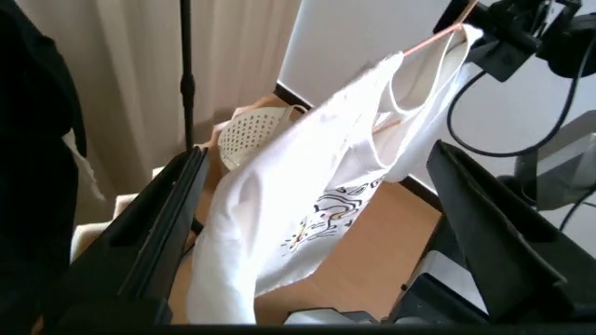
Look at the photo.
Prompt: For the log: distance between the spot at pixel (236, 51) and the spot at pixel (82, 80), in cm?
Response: Just about 56.5 centimeters.

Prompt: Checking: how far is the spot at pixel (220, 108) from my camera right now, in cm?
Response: Estimated at 134.7 centimeters.

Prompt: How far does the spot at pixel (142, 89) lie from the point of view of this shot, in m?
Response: Close to 0.932 meters.

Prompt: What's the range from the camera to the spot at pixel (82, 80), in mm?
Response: I'd estimate 761 millimeters.

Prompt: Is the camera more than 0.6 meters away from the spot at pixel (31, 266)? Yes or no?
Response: no

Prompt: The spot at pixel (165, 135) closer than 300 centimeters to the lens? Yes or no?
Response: yes

